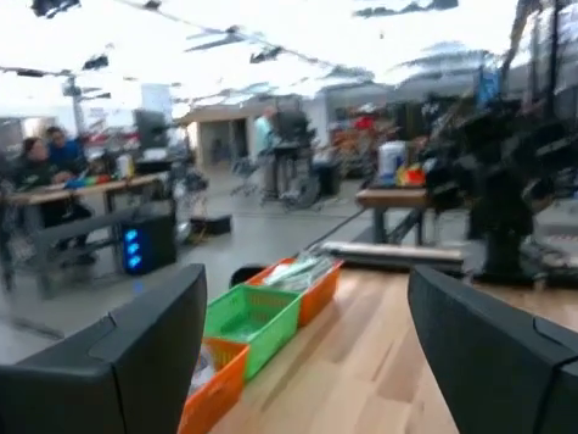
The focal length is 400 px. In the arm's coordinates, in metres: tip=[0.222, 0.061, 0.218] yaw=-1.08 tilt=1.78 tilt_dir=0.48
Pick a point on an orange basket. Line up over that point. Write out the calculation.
Orange basket: pixel (214, 398)
Going straight down, the gripper lands: below the image
Offset right in the image ≈ -0.086 m
Offset up in the image ≈ 0.250 m
Image right, in the arm's axes = (cos(yaw), sin(yaw)) = (cos(-1.08), sin(-1.08)) = (0.471, -0.882)
Image up, in the arm's axes = (-sin(yaw), cos(yaw)) = (0.882, 0.471)
Move = offset right · image right + offset up · image up = -0.086 · (0.471, -0.882) + 0.250 · (0.882, 0.471) = (0.180, 0.194) m
Goal = tip + move = (0.222, 0.061) + (0.180, 0.194) = (0.402, 0.255) m
Length of the move = √(0.180² + 0.194²) = 0.265 m
Lined up before the move (within 0.02 m)? 0.265 ≥ 0.02, so no
